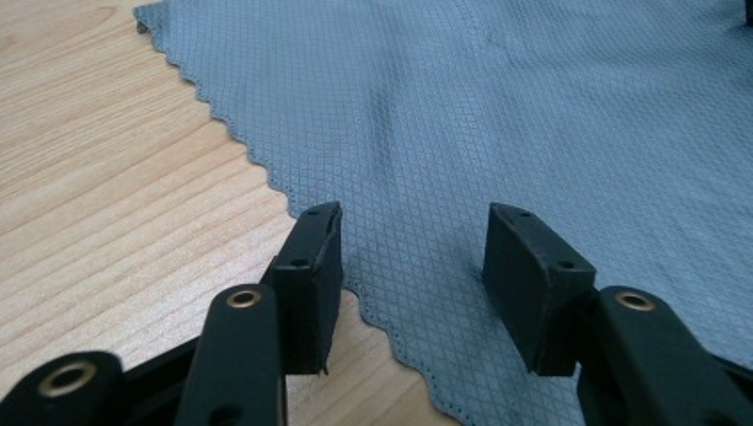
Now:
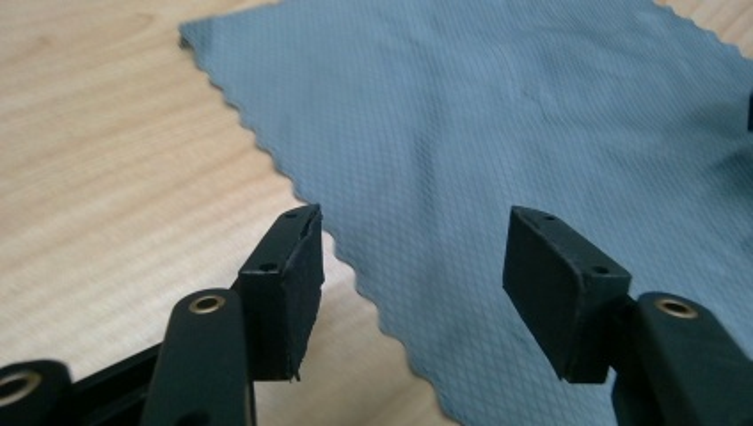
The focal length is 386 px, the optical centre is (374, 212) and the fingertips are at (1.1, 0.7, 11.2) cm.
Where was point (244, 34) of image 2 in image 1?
[201, 13]
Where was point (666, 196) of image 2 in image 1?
[647, 127]
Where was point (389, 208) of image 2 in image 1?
[344, 162]
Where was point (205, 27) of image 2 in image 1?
[162, 10]
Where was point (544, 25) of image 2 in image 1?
out of view
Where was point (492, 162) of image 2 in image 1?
[454, 110]
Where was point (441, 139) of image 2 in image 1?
[400, 92]
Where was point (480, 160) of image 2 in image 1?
[441, 109]
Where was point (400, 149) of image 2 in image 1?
[356, 105]
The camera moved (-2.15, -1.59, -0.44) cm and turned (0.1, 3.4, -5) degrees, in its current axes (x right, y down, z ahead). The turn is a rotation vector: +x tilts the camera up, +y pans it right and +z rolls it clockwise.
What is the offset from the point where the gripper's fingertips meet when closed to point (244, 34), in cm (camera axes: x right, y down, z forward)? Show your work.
Same point in image 1: (201, 13)
Lens distortion: small
With the camera's turn undone = (201, 13) rotated by (-0.1, -3.4, 5) degrees = (192, -7)
Disparity in x = 192 − 244 = -52 px
Pixels from centre = 192 − 374 = -182 px
Depth = (focal length × move right − pixels from centre × move ahead) ÷ disparity = (386 × (-2.15) − (-182) × (-0.44)) ÷ (-52) = (-829.9 − 80.08) ÷ (-52) = -909.98 ÷ (-52) = 17.5 cm
Right of the camera = (x − centre x) × depth ÷ focal length = (244 − 374) × 17.5 ÷ 386 = -5.9 cm
Down from the camera = (y − centre y) × depth ÷ focal length = (34 − 212) × 17.5 ÷ 386 = -8.1 cm
From the fingertips = (right, down, depth) − fingertips = (-5.9, -8.1, 17.5) − (1.1, 0.7, 11.2) = (-7.0, -8.8, 6.3) cm
If I closed now, would that point be between the fingertips? no
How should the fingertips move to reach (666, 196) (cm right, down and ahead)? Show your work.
Same point in image 1: (647, 127)
Lens distortion: small
With the camera's turn undone = (647, 127) rotated by (-0.1, -3.4, 5) degrees = (620, 153)
Disparity in x = 620 − 666 = -46 px
Pixels from centre = 620 − 374 = 246 px
Depth = (focal length × move right − pixels from centre × move ahead) ÷ disparity = (386 × (-2.15) − 246 × (-0.44)) ÷ (-46) = (-829.9 − (-108.24)) ÷ (-46) = -721.66 ÷ (-46) = 15.7 cm
Right of the camera = (x − centre x) × depth ÷ focal length = (666 − 374) × 15.7 ÷ 386 = 11.9 cm
Down from the camera = (y − centre y) × depth ÷ focal length = (196 − 212) × 15.7 ÷ 386 = -0.7 cm
From the fingertips = (right, down, depth) − fingertips = (11.9, -0.7, 15.7) − (1.1, 0.7, 11.2) = (10.8, -1.4, 4.5) cm
If I closed now, would that point be between the fingertips? no
